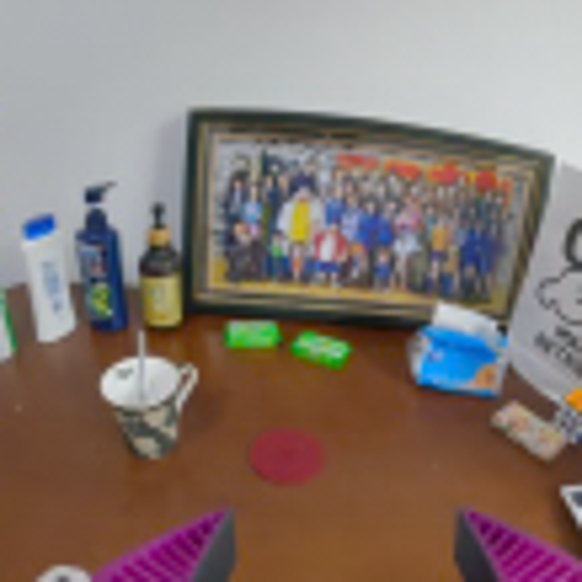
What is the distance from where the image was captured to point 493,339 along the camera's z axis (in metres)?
0.641

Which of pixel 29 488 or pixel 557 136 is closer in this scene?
pixel 29 488

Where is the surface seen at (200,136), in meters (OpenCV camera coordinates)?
(-0.151, -0.253, 0.725)

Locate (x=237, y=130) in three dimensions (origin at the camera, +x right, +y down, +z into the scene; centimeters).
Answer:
(-9.1, -26.1, 72.9)

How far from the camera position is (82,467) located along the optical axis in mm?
498

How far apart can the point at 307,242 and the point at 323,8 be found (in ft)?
1.344

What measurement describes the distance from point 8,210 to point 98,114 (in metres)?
0.299

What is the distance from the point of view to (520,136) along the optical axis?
74.5cm

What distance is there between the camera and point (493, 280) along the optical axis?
31.21 inches

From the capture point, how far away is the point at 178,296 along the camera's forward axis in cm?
75.2

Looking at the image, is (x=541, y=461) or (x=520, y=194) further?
(x=520, y=194)

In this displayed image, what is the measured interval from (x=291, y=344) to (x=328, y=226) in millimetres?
204

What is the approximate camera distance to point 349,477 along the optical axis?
0.513 m

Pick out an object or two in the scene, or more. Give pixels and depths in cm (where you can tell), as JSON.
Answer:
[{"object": "pale mug", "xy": [146, 403]}, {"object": "brown wooden table", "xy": [339, 520], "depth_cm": 45.7}, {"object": "dark brown bottle", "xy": [162, 269], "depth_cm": 72.1}, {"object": "blue-capped bottle", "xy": [104, 258], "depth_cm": 69.6}, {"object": "white bottle", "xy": [45, 280], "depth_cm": 67.9}]

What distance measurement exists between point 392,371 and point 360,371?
52mm

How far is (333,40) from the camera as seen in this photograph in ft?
2.298

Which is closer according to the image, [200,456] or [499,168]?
[200,456]

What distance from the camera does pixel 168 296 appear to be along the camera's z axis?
2.420 ft
